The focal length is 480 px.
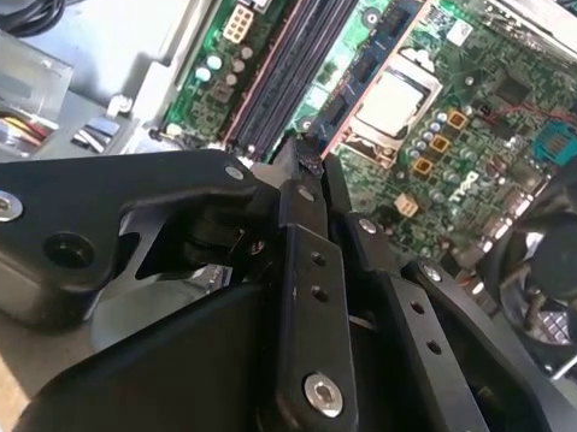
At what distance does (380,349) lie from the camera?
0.089 m

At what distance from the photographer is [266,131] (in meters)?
0.298

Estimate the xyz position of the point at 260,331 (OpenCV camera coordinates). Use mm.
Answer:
(-5, 19, 80)

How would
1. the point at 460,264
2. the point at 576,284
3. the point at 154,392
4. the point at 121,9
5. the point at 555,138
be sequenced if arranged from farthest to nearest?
the point at 460,264 > the point at 555,138 > the point at 121,9 > the point at 576,284 > the point at 154,392

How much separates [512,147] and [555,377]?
15.9 cm

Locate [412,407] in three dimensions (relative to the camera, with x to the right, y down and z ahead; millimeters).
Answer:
(19, 29, 74)

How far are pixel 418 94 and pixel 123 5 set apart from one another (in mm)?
188

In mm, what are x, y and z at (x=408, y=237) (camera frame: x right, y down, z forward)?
(89, 16, 354)

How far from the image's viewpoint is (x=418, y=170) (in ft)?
1.043

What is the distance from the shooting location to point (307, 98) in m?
0.297

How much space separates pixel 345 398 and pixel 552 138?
12.04 inches

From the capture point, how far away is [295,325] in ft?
0.242

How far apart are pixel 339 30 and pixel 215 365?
0.799 feet

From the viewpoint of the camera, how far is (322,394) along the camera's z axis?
0.065m

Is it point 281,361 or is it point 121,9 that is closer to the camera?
point 281,361

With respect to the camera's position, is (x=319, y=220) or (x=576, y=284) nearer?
(x=319, y=220)

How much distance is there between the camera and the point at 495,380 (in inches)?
3.69

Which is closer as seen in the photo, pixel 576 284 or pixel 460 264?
pixel 576 284

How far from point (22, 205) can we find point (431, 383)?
68 mm

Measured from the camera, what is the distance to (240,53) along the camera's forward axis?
275mm

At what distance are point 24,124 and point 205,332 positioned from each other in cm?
28.1

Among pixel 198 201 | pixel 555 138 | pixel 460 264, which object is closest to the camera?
pixel 198 201

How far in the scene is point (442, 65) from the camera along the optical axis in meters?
0.292
